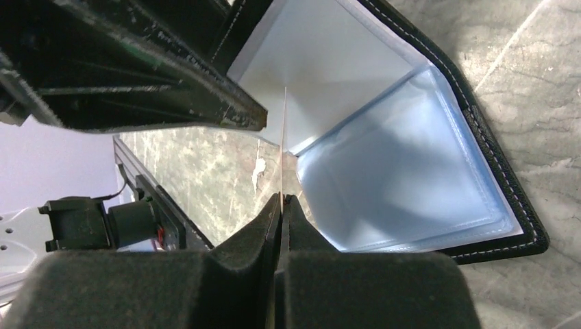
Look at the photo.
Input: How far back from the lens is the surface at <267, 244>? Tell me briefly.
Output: 0.084 m or so.
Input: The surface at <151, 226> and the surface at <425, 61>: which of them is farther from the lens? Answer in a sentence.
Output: The surface at <151, 226> lies farther out.
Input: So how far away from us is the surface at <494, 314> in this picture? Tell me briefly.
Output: Approximately 0.124 m.
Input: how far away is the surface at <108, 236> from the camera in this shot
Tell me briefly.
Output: Somewhere near 0.400 m.
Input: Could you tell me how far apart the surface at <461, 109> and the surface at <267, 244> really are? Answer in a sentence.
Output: My estimate is 0.091 m.
